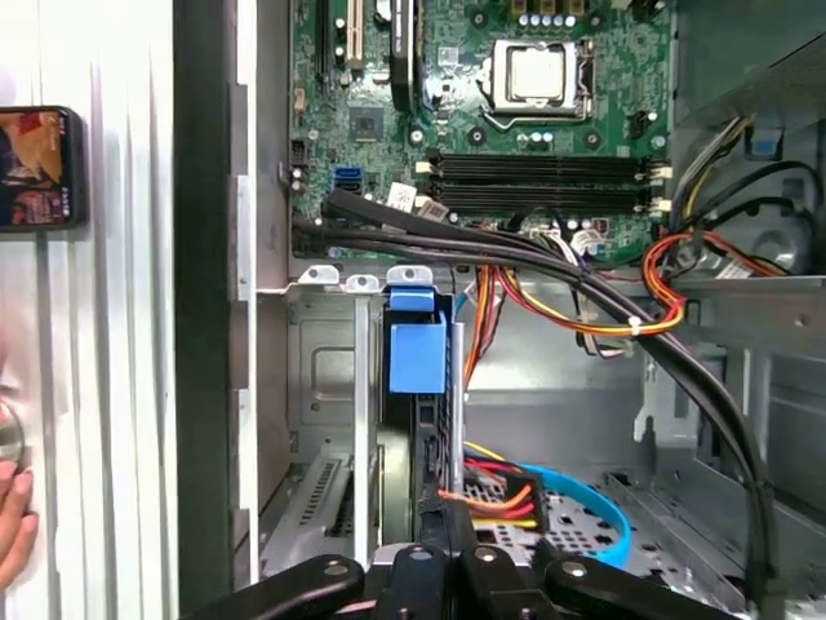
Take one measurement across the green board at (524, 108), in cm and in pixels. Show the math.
Real size ≈ 24.2 cm
Edges: (293, 108), (667, 108)
Size in the image = 667 − 293 = 374 px
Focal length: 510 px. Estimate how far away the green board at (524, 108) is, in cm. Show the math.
Depth = focal length × real size ÷ size in the image = 510 × 24.2 ÷ 374 = 33.0 cm
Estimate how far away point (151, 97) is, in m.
0.342
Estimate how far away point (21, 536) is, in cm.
34.1
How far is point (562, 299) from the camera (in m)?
0.347
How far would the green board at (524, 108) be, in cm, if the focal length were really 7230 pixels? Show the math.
Depth = focal length × real size ÷ size in the image = 7230 × 24.2 ÷ 374 = 467.8 cm
